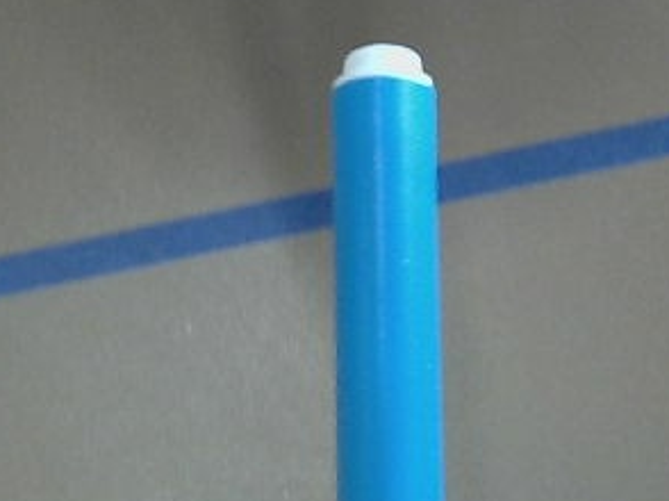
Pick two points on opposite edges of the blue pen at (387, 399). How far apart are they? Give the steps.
Actual size ≈ 1.4 cm
Endpoints: (337, 400), (439, 398)
Size in pixels = √((439 - 337)² + (400 - 398)²) = 102 px
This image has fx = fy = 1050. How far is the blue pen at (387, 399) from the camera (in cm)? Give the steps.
Depth = focal length · actual size / size in pixels = 1050 · 1.4 / 102 = 14.4 cm
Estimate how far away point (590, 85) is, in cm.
25.1
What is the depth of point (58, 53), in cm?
24.2
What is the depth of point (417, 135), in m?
0.144
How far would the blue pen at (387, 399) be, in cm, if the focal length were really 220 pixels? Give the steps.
Depth = focal length · actual size / size in pixels = 220 · 1.4 / 102 = 3.0 cm
